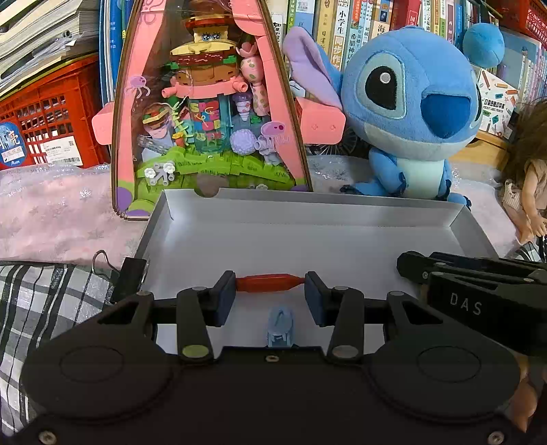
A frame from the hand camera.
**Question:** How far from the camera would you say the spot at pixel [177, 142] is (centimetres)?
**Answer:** 18.9

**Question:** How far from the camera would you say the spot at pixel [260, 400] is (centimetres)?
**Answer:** 4.3

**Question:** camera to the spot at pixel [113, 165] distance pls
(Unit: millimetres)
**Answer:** 174

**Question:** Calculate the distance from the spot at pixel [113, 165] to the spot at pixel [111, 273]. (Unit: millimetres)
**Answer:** 85

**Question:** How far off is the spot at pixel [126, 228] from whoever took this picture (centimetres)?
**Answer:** 20.5

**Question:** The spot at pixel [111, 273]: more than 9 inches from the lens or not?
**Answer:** no

